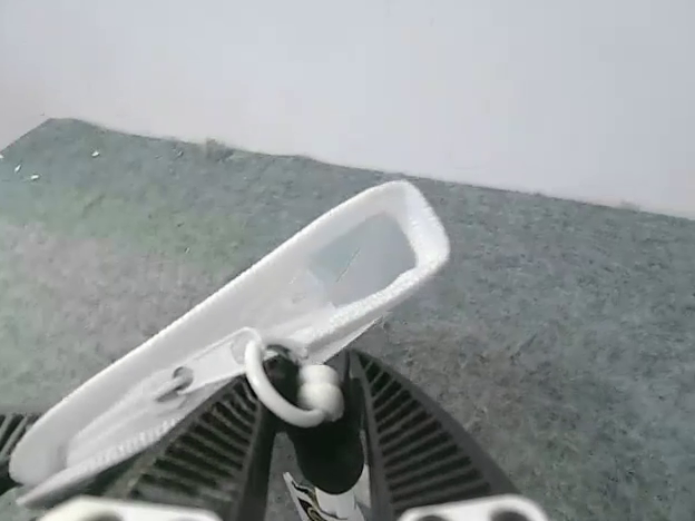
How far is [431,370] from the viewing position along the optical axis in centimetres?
34.2

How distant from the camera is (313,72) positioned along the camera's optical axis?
1.615 feet

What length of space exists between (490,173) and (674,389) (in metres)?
0.255

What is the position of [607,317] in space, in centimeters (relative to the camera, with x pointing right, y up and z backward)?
(18.2, -4.0, -34.9)

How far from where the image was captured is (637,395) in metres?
0.304

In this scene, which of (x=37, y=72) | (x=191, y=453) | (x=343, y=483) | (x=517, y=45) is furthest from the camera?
(x=37, y=72)

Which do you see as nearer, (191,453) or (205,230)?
(191,453)

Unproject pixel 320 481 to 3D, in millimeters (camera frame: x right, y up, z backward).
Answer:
(-7, -56, -129)

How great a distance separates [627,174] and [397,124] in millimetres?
212

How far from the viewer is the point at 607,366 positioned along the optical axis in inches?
12.64

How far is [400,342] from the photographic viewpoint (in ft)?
1.202

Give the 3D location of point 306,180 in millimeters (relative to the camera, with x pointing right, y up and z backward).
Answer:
(-43, 84, -532)

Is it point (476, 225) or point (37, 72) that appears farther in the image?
point (37, 72)

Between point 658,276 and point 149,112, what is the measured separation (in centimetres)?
56.5

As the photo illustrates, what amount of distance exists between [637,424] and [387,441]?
26.3 centimetres

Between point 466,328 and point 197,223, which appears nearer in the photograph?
point 466,328

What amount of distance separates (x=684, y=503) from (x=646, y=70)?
0.298m

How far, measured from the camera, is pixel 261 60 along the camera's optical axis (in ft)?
1.659

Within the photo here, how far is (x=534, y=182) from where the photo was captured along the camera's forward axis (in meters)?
0.476

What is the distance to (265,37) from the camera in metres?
0.485

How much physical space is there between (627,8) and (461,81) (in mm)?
132

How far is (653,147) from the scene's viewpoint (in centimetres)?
40.9

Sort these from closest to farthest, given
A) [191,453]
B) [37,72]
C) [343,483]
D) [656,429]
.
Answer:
[191,453], [343,483], [656,429], [37,72]
